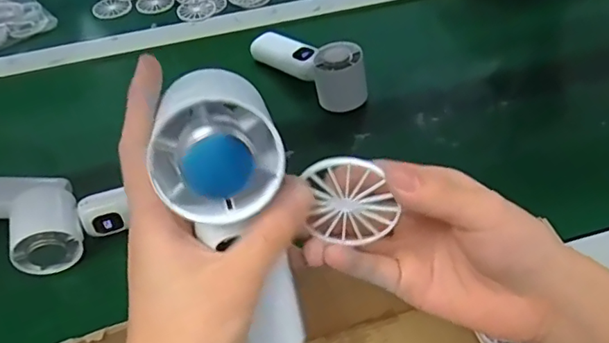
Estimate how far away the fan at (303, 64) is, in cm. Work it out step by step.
Edges: (252, 56), (365, 71)
Physical size ~ 12.8 cm
Size in pixels = sqrt((365 - 252)**2 + (71 - 56)**2) = 114 px
Focal length ~ 530 px
Distance from the camera = focal length * physical size / size in pixels = 530 * 12.8 / 114 = 59.5 cm
